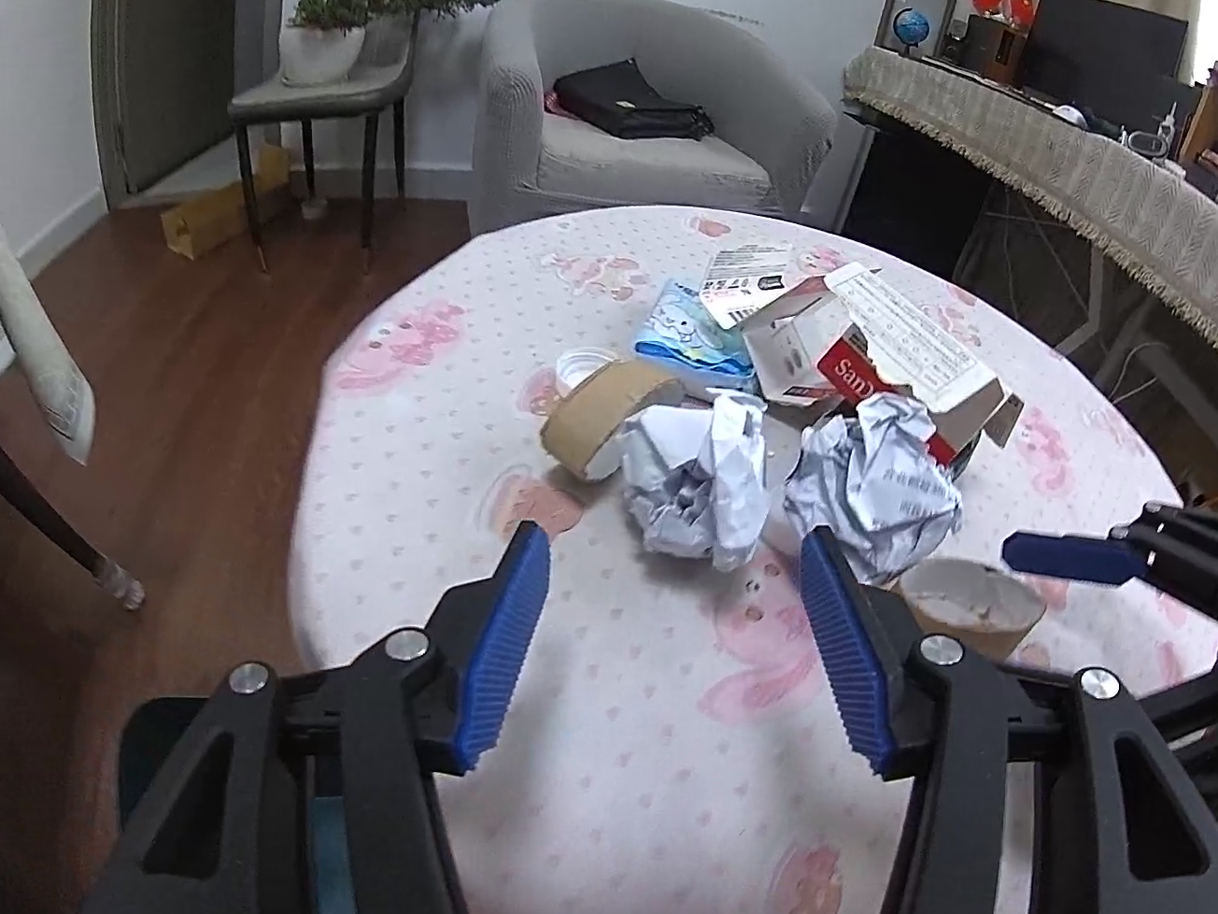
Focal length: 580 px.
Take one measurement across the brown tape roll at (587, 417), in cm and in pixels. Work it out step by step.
Physical size ~ 4.7 cm
Edge pixels: (561, 463), (653, 366)
Apparent size = sqrt((653 - 561)**2 + (463 - 366)**2) = 134 px
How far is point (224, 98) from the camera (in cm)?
175.8
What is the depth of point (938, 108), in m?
1.173
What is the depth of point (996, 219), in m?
1.489
